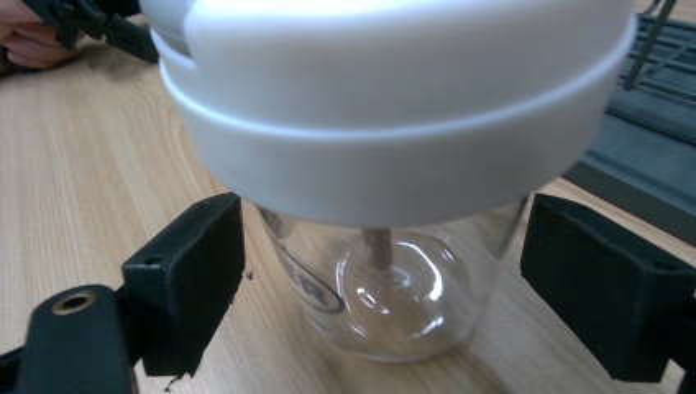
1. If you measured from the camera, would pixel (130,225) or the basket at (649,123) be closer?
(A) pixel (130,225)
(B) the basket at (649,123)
B
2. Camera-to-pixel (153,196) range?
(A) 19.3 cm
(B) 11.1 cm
A
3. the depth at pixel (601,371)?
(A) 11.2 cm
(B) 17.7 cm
A
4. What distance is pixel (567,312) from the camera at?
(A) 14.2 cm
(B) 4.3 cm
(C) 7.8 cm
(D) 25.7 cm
C
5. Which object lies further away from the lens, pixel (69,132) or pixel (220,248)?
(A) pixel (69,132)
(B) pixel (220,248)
A
